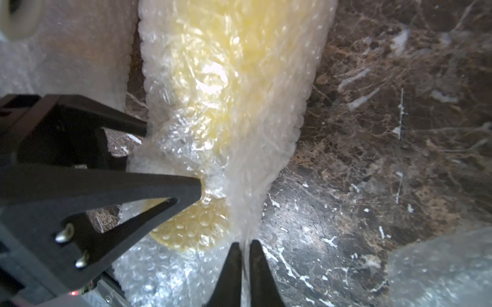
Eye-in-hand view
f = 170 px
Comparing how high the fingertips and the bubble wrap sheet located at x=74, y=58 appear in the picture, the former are lower.
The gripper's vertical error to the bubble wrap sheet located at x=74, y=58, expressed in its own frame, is 8.9cm up.
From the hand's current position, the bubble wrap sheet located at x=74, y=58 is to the left.
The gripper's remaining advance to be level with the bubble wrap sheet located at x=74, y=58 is 9.1cm.
